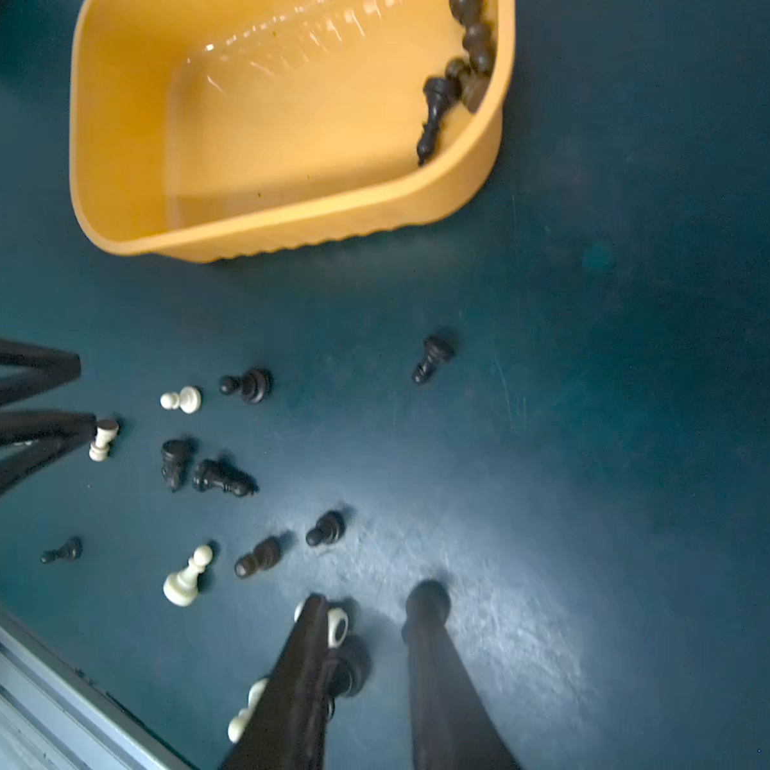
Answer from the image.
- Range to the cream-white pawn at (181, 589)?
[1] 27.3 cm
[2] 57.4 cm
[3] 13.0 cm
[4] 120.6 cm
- [1]
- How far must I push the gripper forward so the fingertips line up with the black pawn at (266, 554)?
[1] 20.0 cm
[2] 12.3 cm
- [2]
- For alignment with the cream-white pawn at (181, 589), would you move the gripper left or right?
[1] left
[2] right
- [1]
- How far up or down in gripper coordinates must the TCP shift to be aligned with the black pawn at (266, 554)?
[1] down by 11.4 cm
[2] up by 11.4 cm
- [1]
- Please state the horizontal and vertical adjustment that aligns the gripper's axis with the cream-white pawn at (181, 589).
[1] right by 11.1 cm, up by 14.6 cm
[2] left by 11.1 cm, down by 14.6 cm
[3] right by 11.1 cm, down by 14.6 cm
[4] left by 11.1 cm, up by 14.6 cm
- [2]
